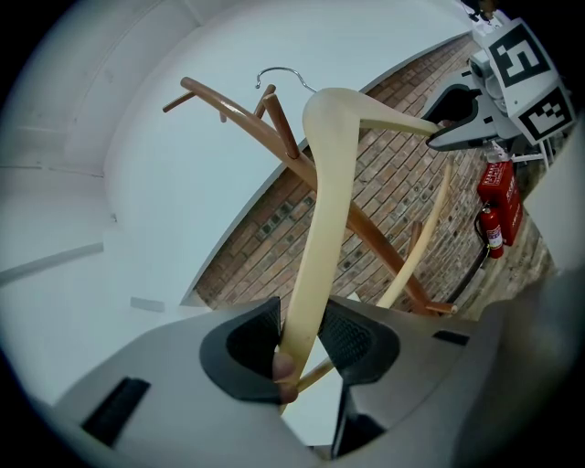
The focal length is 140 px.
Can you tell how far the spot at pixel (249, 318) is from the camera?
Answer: approx. 6.1 cm
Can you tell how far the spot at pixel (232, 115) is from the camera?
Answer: approx. 19.5 cm
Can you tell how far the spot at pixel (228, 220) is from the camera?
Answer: approx. 52.6 cm
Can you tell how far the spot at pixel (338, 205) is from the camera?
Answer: approx. 8.4 cm
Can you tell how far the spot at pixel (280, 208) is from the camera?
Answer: approx. 63.9 cm
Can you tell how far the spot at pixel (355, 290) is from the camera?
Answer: approx. 65.7 cm
